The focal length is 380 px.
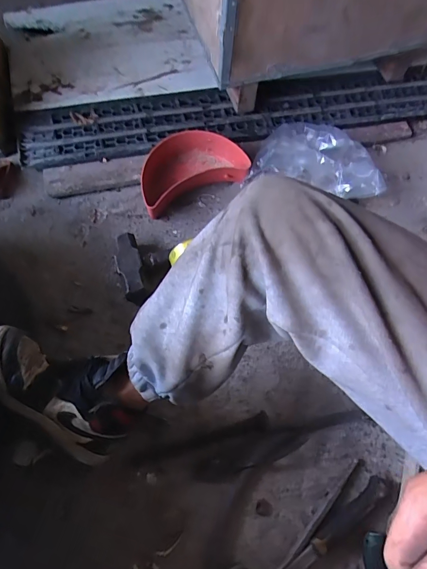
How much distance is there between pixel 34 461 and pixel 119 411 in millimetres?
220

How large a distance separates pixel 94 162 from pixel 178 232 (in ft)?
0.849

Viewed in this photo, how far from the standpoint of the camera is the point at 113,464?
2.012ft

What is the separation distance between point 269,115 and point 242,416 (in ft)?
2.312

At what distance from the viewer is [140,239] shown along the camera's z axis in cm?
82.3

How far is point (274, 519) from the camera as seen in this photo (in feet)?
1.975

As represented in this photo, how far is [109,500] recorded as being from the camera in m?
0.605

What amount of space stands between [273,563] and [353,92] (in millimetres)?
1034

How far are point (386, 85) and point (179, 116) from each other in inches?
21.82

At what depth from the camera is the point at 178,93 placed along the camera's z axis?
0.925 meters

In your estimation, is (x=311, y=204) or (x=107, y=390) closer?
(x=311, y=204)

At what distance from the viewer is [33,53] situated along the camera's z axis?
972 mm

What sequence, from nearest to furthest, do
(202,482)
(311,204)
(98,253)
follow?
(311,204) → (202,482) → (98,253)

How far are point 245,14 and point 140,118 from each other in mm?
335

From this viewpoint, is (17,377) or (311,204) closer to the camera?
(311,204)

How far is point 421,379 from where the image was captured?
35.5 centimetres

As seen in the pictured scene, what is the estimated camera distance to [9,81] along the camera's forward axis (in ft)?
3.040

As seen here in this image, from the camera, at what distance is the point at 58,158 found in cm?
85.3

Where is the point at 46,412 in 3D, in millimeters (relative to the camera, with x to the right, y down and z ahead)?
(-241, 185, 542)

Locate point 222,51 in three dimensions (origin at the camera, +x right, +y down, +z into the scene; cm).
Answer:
(1.8, -44.7, 71.9)

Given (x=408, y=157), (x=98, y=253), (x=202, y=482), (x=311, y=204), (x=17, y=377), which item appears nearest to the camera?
(x=311, y=204)

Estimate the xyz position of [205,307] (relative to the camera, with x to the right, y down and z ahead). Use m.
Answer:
(-0.010, 0.027, 0.447)

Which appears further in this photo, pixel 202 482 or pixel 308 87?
pixel 308 87
